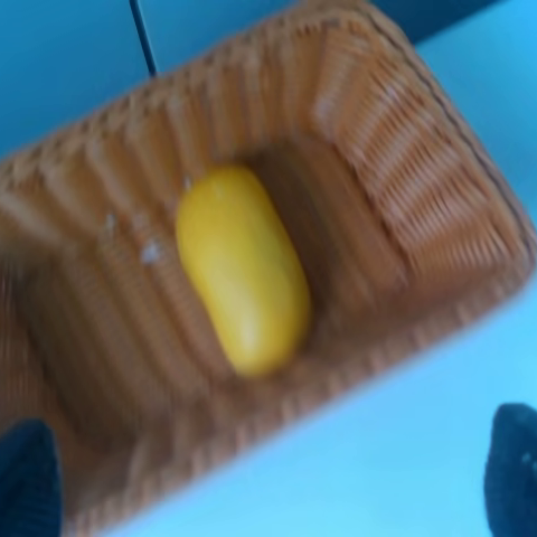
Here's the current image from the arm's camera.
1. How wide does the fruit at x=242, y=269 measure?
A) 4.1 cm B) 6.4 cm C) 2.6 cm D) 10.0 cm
B) 6.4 cm
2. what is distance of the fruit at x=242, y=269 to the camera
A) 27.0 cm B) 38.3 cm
B) 38.3 cm
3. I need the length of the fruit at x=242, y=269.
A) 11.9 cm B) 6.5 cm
A) 11.9 cm
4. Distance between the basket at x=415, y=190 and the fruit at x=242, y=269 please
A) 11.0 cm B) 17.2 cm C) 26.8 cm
A) 11.0 cm
